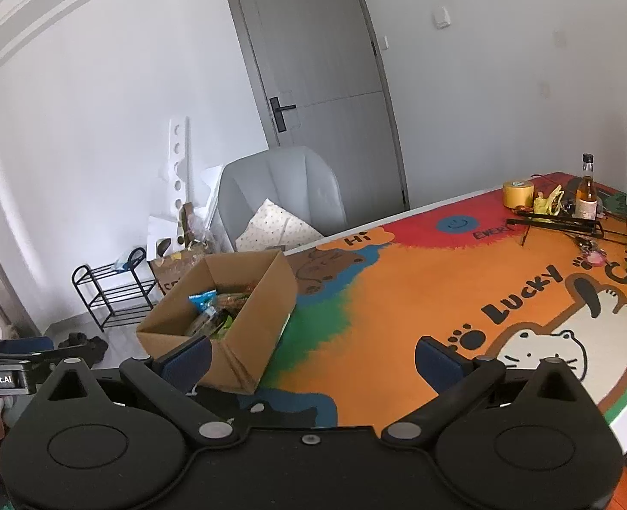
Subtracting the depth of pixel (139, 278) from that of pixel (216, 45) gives -0.35 meters.
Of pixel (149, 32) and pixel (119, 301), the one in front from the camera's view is pixel (149, 32).
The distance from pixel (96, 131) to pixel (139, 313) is 1.35 meters.
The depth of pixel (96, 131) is 1.69 meters.
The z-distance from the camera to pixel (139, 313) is 2.12 meters.
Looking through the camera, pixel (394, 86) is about 1.86 meters away.
